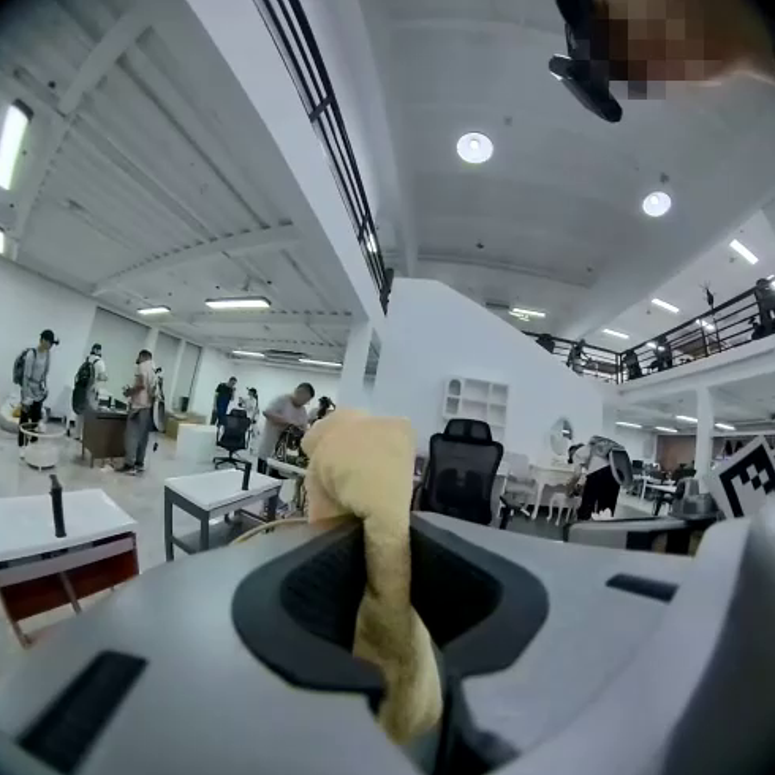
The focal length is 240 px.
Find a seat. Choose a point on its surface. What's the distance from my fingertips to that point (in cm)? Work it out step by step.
Where the fingertips would meet: pixel (399, 504), depth ≈ 11.0 cm
Seat: pixel (461, 472), depth ≈ 157.7 cm
Forward = object depth - fingertip depth = 157.7 - 11.0 = 146.7 cm
Right of the fingertips ≈ 54.2 cm
Down from the fingertips ≈ 48.9 cm
Distance = sqrt(forward^2 + right^2 + down^2) = sqrt(146.7^2 + 54.2^2 + 48.9^2) = 163.9 cm
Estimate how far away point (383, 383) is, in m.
3.95
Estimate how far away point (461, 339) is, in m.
3.86
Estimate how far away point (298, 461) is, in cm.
215.5
